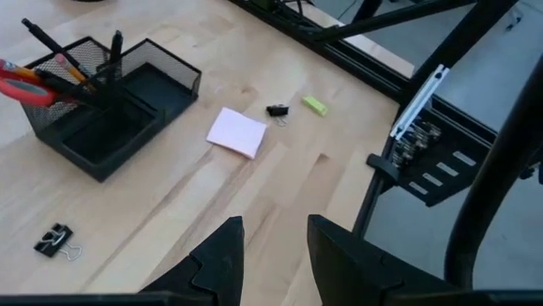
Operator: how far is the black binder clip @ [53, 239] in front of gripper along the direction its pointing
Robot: about 16.6 cm
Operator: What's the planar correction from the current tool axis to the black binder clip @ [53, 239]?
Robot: left by 20.5 cm; down by 11.3 cm
